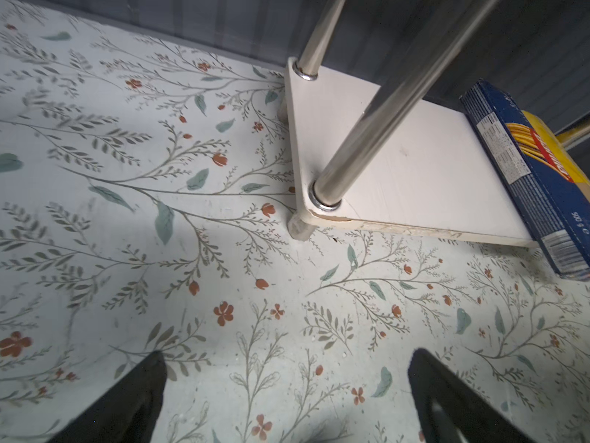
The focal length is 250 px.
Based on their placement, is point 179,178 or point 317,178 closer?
point 317,178

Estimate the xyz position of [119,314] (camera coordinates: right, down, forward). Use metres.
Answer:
(-0.127, 0.062, 0.176)

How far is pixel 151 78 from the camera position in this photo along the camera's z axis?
11.20 inches

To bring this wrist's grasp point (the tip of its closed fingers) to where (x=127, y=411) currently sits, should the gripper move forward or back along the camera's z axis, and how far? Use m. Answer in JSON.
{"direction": "back", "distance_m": 0.024}

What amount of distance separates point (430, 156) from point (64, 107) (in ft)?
1.263

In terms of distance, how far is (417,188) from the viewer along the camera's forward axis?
25.8 cm

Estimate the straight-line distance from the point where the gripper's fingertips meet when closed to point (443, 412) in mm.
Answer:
52

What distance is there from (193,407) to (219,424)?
0.071ft

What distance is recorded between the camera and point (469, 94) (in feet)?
1.225

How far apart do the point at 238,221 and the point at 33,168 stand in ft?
0.562

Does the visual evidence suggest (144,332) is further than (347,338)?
No

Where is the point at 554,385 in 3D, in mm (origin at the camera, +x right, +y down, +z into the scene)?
(294, 173, 289)

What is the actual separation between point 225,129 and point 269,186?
0.085 meters

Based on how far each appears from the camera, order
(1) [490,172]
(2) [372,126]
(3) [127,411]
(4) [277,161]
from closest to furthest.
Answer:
(3) [127,411] → (2) [372,126] → (4) [277,161] → (1) [490,172]

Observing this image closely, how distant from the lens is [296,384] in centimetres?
19.7

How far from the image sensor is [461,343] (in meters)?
0.270

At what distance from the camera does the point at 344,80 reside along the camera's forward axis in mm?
304

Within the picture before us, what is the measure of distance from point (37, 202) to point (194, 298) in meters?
0.140

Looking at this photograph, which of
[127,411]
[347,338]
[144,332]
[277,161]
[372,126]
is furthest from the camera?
[277,161]

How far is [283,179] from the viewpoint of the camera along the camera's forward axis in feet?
0.936

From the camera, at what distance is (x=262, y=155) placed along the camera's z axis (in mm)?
290

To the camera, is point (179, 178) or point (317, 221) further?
point (179, 178)

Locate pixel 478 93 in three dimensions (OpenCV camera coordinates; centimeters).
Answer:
(26.3, -17.2, 36.2)

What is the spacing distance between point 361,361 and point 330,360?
0.030m

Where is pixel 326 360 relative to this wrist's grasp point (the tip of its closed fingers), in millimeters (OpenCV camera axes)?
(30, 60, 119)

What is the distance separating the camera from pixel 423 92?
0.120 m

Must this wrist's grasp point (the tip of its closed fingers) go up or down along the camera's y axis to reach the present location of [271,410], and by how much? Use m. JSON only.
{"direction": "down", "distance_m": 0.080}
